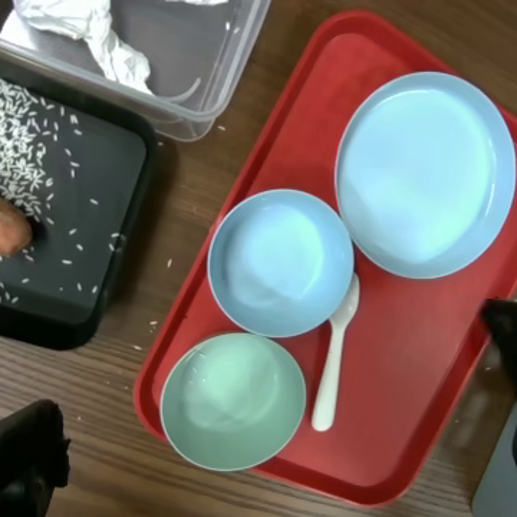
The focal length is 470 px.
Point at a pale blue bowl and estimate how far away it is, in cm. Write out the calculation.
Position in the image: (280, 252)
Endpoints: (280, 190), (280, 336)
Size in the image = 336 - 190 = 146 px
Real size ≈ 11.9 cm
Depth = focal length × real size / size in the image = 470 × 11.9 / 146 = 38.3 cm
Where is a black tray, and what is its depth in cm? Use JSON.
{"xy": [50, 318], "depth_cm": 37.5}
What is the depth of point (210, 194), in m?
0.396
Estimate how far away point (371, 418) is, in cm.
46.6
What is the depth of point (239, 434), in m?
0.419
